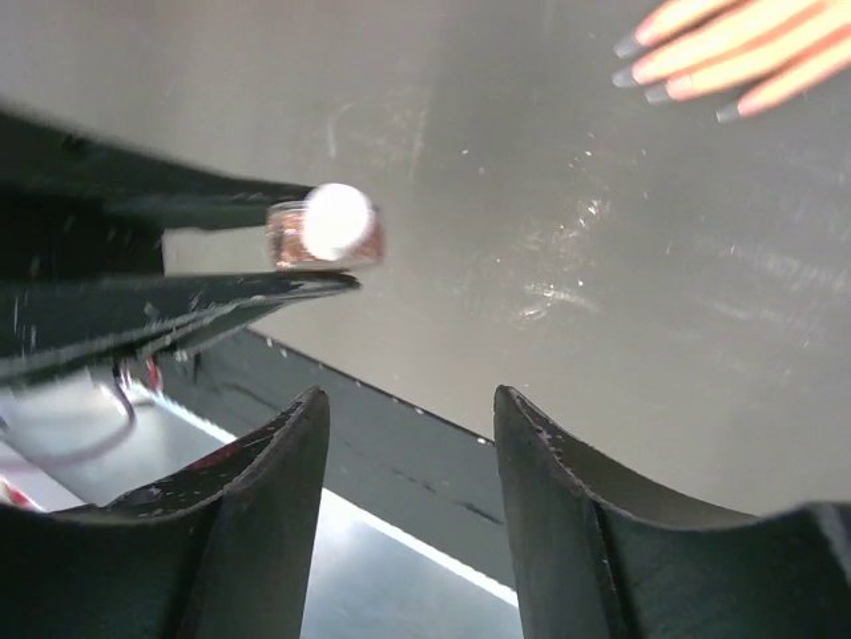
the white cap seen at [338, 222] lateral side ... left
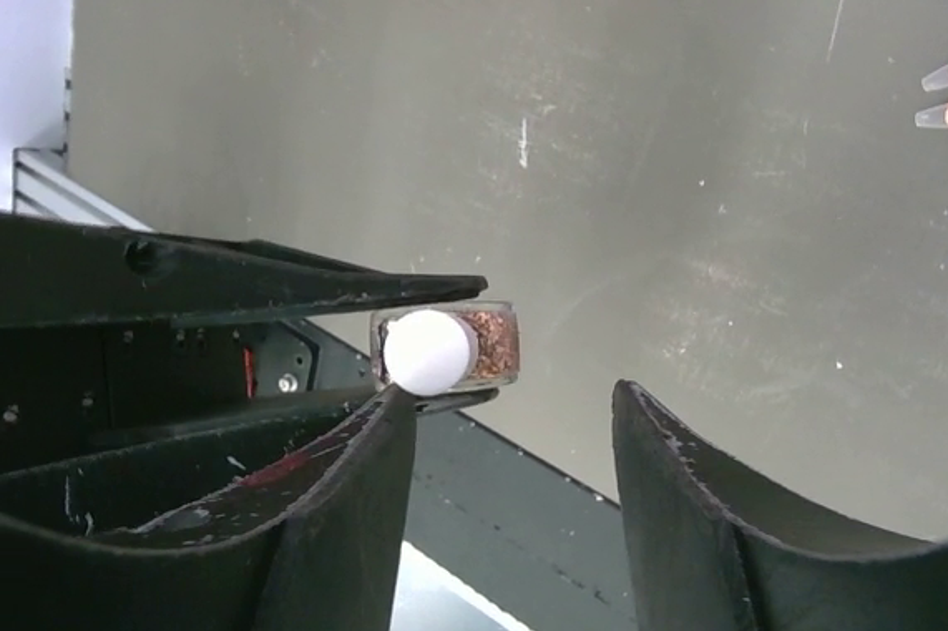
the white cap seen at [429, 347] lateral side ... left
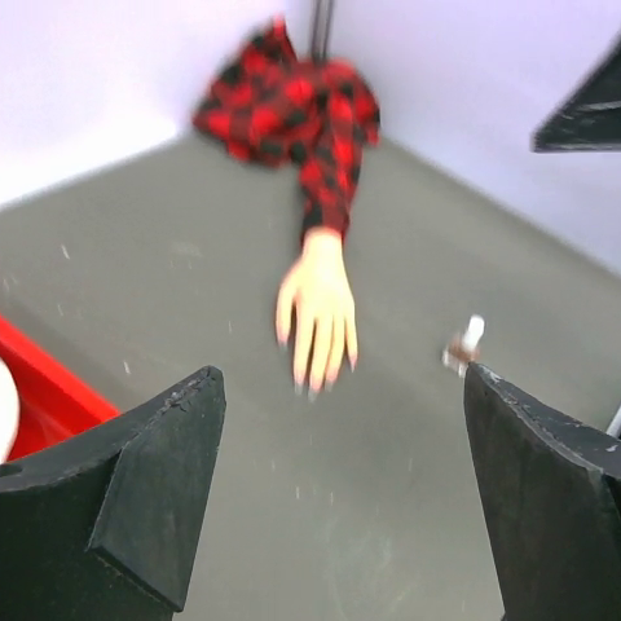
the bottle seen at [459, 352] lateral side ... right
